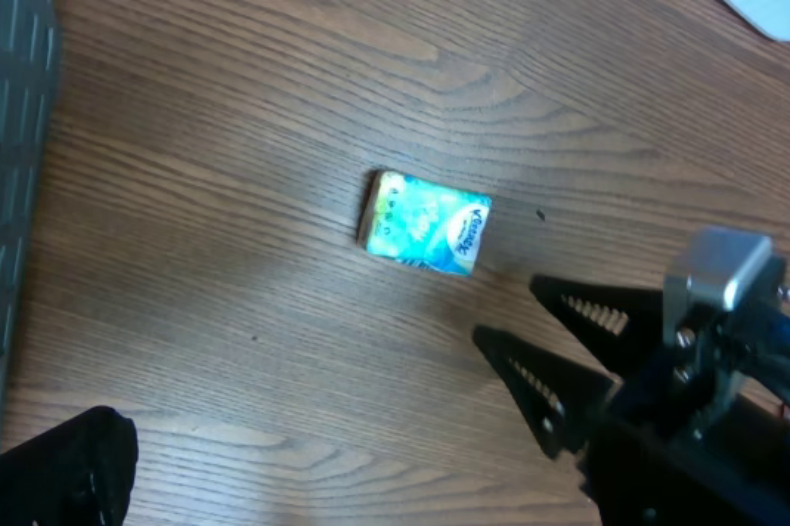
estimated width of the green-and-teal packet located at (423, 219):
5 cm
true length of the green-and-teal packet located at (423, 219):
8 cm
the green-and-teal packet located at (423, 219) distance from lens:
30 cm
